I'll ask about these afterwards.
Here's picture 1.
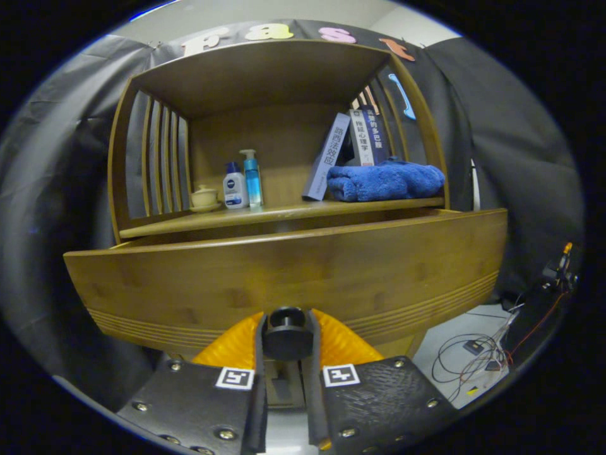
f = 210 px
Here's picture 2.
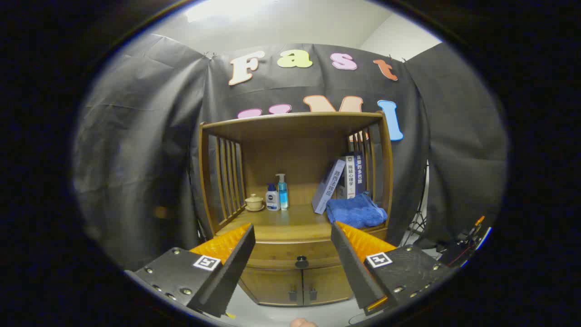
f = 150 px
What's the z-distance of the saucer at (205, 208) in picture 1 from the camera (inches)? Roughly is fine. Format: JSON {"estimate_in": 19}
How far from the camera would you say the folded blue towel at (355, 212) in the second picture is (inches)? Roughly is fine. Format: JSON {"estimate_in": 16}
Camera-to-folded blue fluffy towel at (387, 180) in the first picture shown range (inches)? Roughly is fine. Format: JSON {"estimate_in": 10}
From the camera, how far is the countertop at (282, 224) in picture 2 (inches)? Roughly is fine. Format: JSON {"estimate_in": 19}
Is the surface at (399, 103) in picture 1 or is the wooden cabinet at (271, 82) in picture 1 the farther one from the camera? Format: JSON {"estimate": "surface at (399, 103) in picture 1"}
